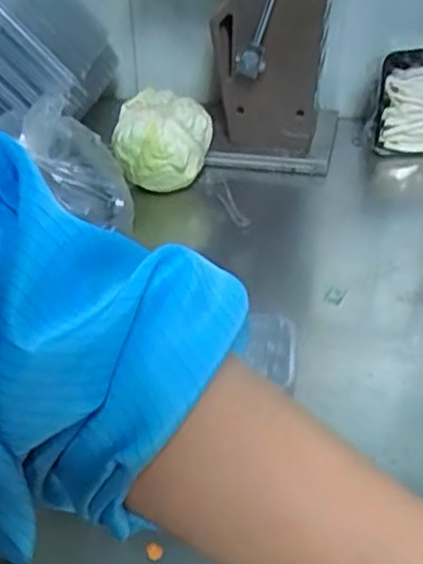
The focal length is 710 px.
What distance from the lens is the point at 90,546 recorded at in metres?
0.519

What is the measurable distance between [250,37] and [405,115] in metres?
0.221

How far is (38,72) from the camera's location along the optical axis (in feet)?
2.862

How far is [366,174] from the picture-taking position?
0.949 metres

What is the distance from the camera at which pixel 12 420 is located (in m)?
0.229

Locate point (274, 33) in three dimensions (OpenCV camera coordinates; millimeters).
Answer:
(68, -278, 855)

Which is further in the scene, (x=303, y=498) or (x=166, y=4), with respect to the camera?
(x=166, y=4)

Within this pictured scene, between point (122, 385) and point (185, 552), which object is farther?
point (185, 552)

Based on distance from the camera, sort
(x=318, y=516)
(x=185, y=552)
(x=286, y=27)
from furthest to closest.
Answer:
(x=286, y=27)
(x=185, y=552)
(x=318, y=516)

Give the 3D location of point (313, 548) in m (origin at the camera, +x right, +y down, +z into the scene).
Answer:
(0.033, 0.087, 0.228)

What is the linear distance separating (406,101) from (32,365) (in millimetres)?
813

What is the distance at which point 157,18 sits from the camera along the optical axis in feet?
3.109

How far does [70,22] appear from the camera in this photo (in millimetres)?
963

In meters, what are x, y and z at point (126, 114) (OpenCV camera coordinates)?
(-0.104, -0.199, 0.872)

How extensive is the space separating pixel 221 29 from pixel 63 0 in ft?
0.811

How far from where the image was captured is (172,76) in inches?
39.61

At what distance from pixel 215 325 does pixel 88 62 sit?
30.87 inches

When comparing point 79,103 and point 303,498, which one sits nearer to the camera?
point 303,498

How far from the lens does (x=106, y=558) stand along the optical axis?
0.510 m

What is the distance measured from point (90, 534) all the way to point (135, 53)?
72.0 cm

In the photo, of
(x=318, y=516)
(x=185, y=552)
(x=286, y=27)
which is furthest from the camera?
(x=286, y=27)

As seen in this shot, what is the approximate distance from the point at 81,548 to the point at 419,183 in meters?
0.660

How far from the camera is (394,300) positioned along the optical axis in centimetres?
74.9
